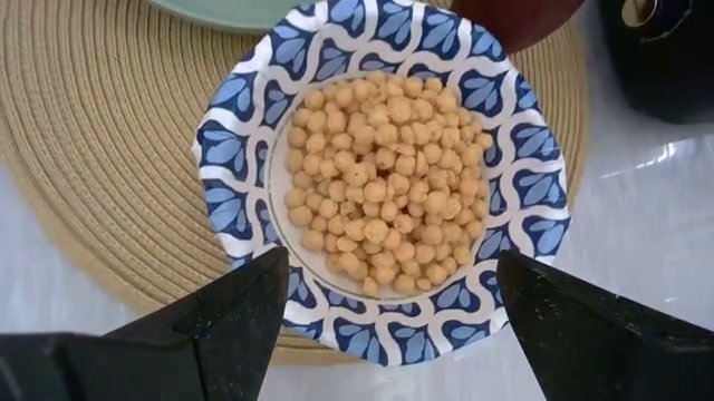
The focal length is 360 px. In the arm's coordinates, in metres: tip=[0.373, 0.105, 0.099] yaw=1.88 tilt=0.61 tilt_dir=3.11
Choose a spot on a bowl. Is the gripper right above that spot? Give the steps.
Bowl: pixel (384, 183)
Going straight down, the gripper lands at: (347, 269)
Gap right in the picture ≈ 0.016 m
Gap up in the picture ≈ 0.044 m
Picture right, in the arm's axes = (cos(yaw), sin(yaw)) = (cos(1.88), sin(1.88)) = (-0.304, 0.953)
Picture up, in the arm's axes = (-sin(yaw), cos(yaw)) = (-0.953, -0.304)
Move = gap right · picture right + gap up · picture up = 0.016 · (-0.304, 0.953) + 0.044 · (-0.953, -0.304) = (-0.047, 0.002) m
New position = tip + move = (0.373, 0.105) + (-0.047, 0.002) = (0.326, 0.107) m
Length of the move = √((-0.047)² + 0.002²) = 0.047 m
Lined up (within 0.02 m)? 0.047 ≥ 0.02, so no
